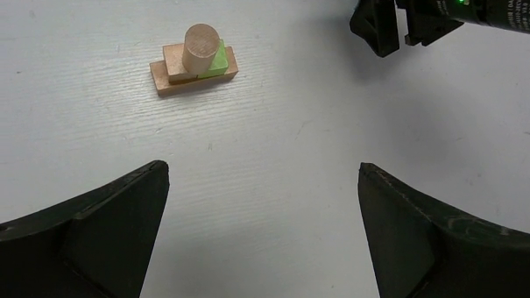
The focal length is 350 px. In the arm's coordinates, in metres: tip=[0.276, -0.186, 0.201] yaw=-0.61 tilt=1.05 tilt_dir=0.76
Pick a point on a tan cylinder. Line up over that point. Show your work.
Tan cylinder: pixel (201, 46)
Where the gripper would land: (204, 174)
Offset right in the image ≈ -0.017 m
Offset up in the image ≈ 0.086 m
Image right, in the arm's axes = (cos(yaw), sin(yaw)) = (cos(-0.61), sin(-0.61)) = (0.820, -0.573)
Image up, in the arm's axes = (-sin(yaw), cos(yaw)) = (0.573, 0.820)
Move = offset right × image right + offset up × image up = -0.017 × (0.820, -0.573) + 0.086 × (0.573, 0.820) = (0.035, 0.080) m
Goal = tip + move = (0.276, -0.186) + (0.035, 0.080) = (0.311, -0.106) m
Distance to move = √(0.035² + 0.080²) = 0.087 m
Already lined up (within 0.02 m)? 0.087 ≥ 0.02, so no
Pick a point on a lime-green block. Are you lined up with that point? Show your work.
Lime-green block: pixel (219, 67)
Where the gripper would land: (204, 174)
Offset right in the image ≈ 0.004 m
Offset up in the image ≈ 0.089 m
Image right, in the arm's axes = (cos(yaw), sin(yaw)) = (cos(-0.61), sin(-0.61)) = (0.820, -0.573)
Image up, in the arm's axes = (-sin(yaw), cos(yaw)) = (0.573, 0.820)
Move = offset right × image right + offset up × image up = 0.004 × (0.820, -0.573) + 0.089 × (0.573, 0.820) = (0.054, 0.071) m
Goal = tip + move = (0.276, -0.186) + (0.054, 0.071) = (0.330, -0.115) m
Distance to move = √(0.054² + 0.071²) = 0.089 m
Lined up (within 0.02 m)? 0.089 ≥ 0.02, so no
